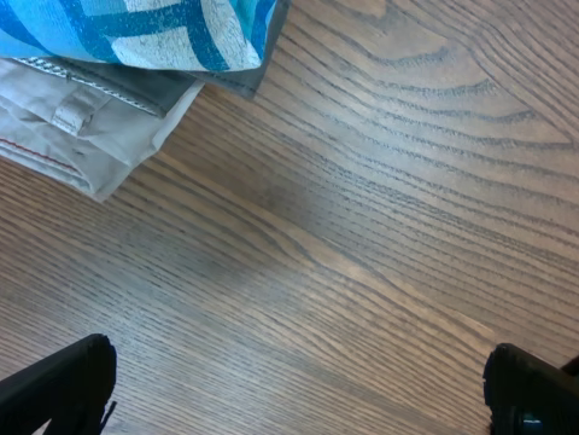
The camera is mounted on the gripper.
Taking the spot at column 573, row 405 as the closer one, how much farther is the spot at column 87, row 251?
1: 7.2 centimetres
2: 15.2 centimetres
2
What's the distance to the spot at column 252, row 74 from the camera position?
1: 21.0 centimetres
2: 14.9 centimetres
2
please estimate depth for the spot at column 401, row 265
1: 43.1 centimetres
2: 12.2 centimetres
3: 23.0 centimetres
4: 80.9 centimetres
3
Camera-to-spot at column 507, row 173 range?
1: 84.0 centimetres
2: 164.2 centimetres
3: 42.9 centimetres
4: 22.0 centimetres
4
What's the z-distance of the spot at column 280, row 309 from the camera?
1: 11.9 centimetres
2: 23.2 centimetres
2
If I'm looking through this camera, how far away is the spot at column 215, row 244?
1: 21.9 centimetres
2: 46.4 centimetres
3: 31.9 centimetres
1
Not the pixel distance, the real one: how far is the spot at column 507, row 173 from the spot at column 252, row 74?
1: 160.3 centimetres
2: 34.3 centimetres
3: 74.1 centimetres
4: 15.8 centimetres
4
